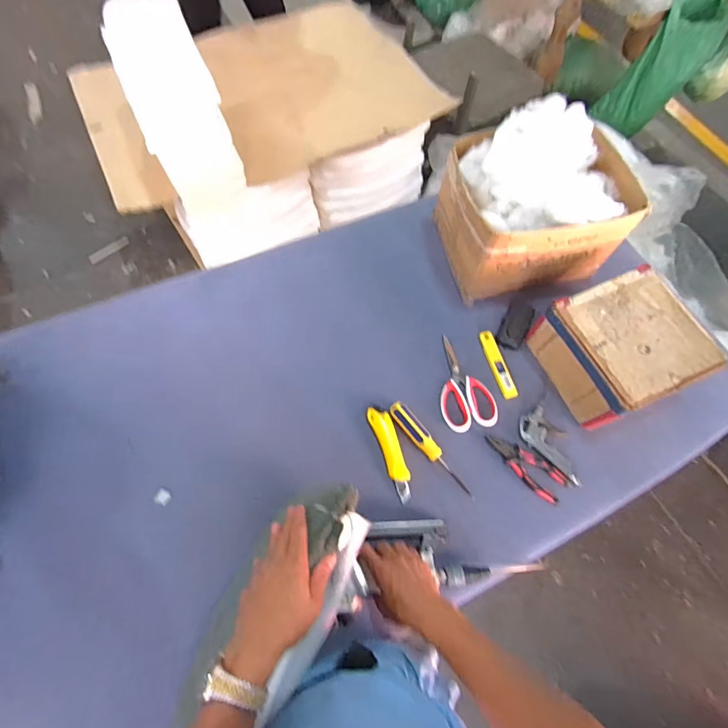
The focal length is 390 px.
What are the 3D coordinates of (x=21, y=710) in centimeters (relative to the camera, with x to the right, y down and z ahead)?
(-47.6, 48.1, 54.5)

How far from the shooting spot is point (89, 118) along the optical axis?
137.1 cm

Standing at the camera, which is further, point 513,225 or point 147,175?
point 147,175

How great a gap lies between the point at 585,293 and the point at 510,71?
4.737ft

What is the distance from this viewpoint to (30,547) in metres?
0.61

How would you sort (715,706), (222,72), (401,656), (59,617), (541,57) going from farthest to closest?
(541,57), (222,72), (715,706), (59,617), (401,656)

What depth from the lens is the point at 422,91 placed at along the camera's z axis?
4.521ft

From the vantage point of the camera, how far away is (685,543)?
129.3cm

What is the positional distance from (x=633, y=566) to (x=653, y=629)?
17.6cm

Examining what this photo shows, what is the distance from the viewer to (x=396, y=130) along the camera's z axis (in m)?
1.40

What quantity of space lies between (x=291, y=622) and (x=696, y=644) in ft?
4.83

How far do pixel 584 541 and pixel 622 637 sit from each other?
11.02 inches

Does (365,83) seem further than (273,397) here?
Yes

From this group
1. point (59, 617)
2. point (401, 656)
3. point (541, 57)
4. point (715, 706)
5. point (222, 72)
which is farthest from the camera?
point (541, 57)

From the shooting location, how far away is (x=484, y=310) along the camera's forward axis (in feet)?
2.69

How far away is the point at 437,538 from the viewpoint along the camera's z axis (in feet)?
2.05

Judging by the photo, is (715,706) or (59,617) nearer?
(59,617)

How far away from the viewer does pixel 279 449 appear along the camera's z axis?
72.9 centimetres

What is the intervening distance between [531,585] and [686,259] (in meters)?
1.51

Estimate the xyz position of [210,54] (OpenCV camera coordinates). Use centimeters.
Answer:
(-60.4, -121.9, 154.6)

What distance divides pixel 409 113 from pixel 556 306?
1073 millimetres

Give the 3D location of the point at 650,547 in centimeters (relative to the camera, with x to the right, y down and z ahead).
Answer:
(96.0, 61.4, 131.8)

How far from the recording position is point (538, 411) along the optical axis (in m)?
0.73
